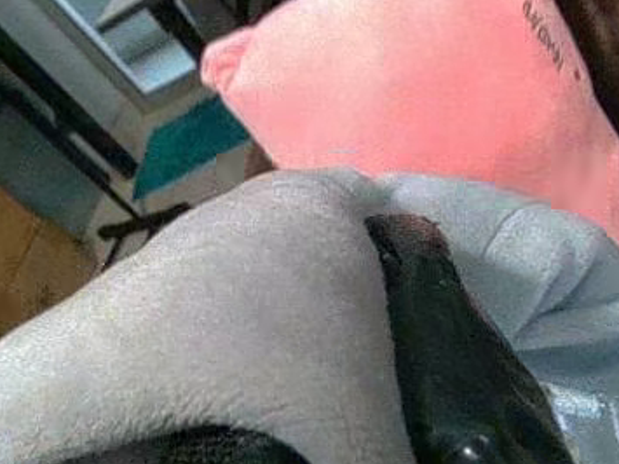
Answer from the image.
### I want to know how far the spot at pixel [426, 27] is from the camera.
50.8 centimetres

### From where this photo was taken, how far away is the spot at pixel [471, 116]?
51.5 centimetres

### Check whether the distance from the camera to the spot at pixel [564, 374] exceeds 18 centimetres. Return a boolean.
false

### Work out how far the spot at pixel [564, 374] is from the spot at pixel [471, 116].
42.4 centimetres

